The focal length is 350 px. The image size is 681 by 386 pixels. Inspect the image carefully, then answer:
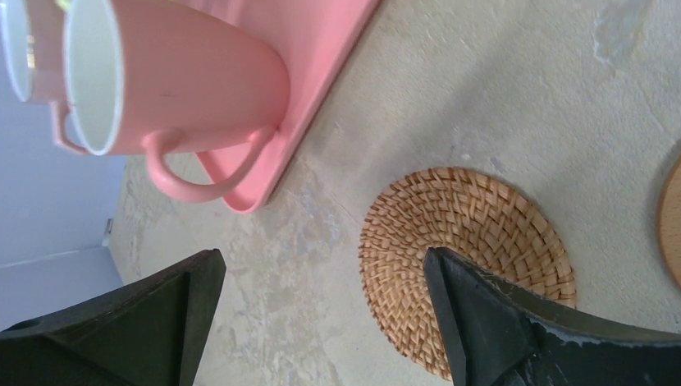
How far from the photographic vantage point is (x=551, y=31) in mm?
134

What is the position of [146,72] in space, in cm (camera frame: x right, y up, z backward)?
(-8.4, 5.2, -15.2)

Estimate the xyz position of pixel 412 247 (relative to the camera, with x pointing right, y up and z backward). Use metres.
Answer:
(0.037, -0.028, -0.180)

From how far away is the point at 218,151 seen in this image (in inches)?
11.35

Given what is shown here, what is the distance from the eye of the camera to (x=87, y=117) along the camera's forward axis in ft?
0.627

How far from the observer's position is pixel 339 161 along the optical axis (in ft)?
0.694

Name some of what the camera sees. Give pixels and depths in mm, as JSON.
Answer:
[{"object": "woven disc", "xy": [459, 233], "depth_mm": 163}]

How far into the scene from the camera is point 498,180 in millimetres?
153

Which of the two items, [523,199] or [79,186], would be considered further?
[79,186]

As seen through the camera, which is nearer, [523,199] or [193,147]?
[523,199]

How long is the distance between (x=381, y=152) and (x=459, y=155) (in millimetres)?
43

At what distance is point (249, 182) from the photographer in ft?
0.870

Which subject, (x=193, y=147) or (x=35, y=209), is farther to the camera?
(x=35, y=209)

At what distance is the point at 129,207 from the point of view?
45.4 centimetres

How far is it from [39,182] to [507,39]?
53.5 cm

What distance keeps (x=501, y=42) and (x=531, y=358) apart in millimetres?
127

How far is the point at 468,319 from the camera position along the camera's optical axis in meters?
0.104

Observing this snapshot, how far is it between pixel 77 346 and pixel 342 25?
0.181 m
